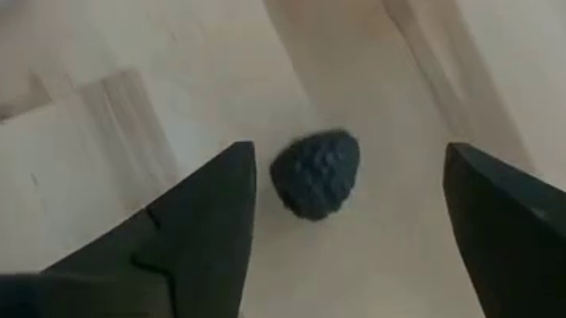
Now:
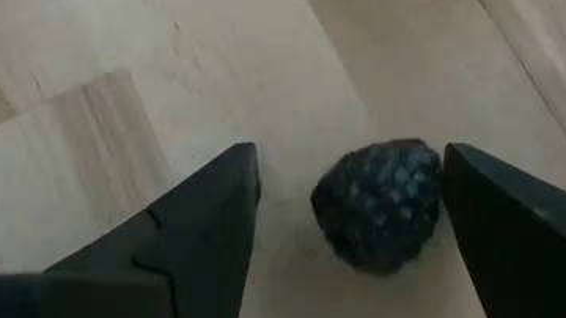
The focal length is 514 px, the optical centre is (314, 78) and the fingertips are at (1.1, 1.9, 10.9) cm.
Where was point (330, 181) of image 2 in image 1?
[282, 160]
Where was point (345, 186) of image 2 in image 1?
[292, 164]
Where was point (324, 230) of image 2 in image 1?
[278, 192]
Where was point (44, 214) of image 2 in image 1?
[77, 176]
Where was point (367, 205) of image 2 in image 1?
[307, 177]
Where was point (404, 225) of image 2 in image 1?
[331, 190]
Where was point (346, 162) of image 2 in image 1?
[293, 148]
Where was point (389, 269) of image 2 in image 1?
[319, 218]
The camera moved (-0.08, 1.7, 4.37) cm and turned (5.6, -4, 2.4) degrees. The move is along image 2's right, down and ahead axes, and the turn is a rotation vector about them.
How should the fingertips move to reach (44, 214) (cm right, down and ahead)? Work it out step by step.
In image 1: (77, 176)
Lens distortion: small
Corrected for the turn = (77, 176) rotated by (-5.6, 4, -2.4) degrees = (119, 235)
Disparity in x = 119 - 44 = 75 px
Pixels from centre = 119 - 314 = -195 px
Depth = (focal length * move right - pixels from centre * move ahead) / disparity = (514 * (-0.08) - (-195) * 4.37) / 75 = (-41.12 - (-852.15)) / 75 = 811.03 / 75 = 10.8 cm
Right of the camera = (x - centre x) * depth / focal length = (44 - 314) * 10.8 / 514 = -5.7 cm
Down from the camera = (y - centre y) * depth / focal length = (214 - 78) * 10.8 / 514 = 2.9 cm
From the fingertips = (right, down, depth) - fingertips = (-5.7, 2.9, 10.8) - (1.1, 1.9, 10.9) = (-6.8, 1.0, -0.1) cm
Between the fingers? no
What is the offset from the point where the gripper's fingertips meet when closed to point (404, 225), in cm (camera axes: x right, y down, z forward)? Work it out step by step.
In image 1: (331, 190)
Lens distortion: small
Corrected for the turn = (331, 190) rotated by (-5.6, 4, -2.4) degrees = (374, 243)
Disparity in x = 374 - 404 = -30 px
Pixels from centre = 374 - 314 = 60 px
Depth = (focal length * move right - pixels from centre * move ahead) / disparity = (514 * (-0.08) - 60 * 4.37) / (-30) = (-41.12 - 262.2) / (-30) = -303.32 / (-30) = 10.1 cm
Right of the camera = (x - centre x) * depth / focal length = (404 - 314) * 10.1 / 514 = 1.8 cm
Down from the camera = (y - centre y) * depth / focal length = (225 - 78) * 10.1 / 514 = 2.9 cm
From the fingertips = (right, down, depth) - fingertips = (1.8, 2.9, 10.1) - (1.1, 1.9, 10.9) = (0.7, 1.0, -0.8) cm
Between the fingers? yes
